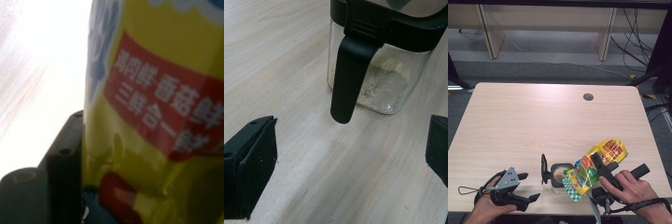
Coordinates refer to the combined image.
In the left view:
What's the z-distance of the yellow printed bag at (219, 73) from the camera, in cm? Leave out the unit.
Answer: 4.4
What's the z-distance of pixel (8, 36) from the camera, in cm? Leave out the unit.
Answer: 21.7
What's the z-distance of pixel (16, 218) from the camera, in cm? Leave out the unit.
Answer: 5.8
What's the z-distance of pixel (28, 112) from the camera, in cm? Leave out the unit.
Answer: 31.4
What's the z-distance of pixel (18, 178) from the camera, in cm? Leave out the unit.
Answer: 7.2
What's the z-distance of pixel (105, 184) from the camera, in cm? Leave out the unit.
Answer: 6.8
